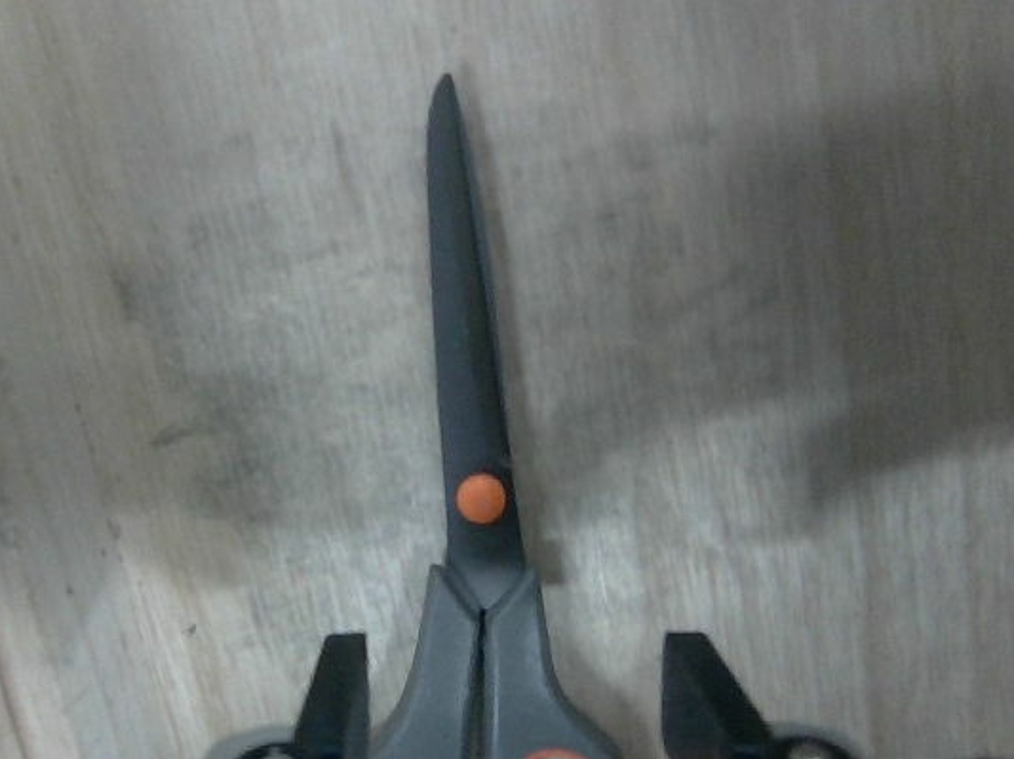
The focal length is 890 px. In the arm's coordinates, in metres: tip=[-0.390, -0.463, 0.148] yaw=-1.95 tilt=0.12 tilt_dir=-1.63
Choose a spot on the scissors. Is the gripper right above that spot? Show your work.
Scissors: at (476, 571)
Going straight down, the gripper lands at: (501, 623)
Gap right in the image ≈ -0.004 m
Gap up in the image ≈ 0.010 m
Image right, in the arm's axes = (cos(yaw), sin(yaw)) = (cos(-1.95), sin(-1.95)) = (-0.370, -0.929)
Image up, in the arm's axes = (-sin(yaw), cos(yaw)) = (0.929, -0.370)
Move = gap right × image right + gap up × image up = -0.004 × (-0.370, -0.929) + 0.010 × (0.929, -0.370) = (0.011, 0.000) m
Target = tip + move = (-0.390, -0.463) + (0.011, 0.000) = (-0.379, -0.463) m
Length of the move = √(0.011² + 0.000²) = 0.011 m
Lined up (within 0.02 m)? 0.011 < 0.02, so yes
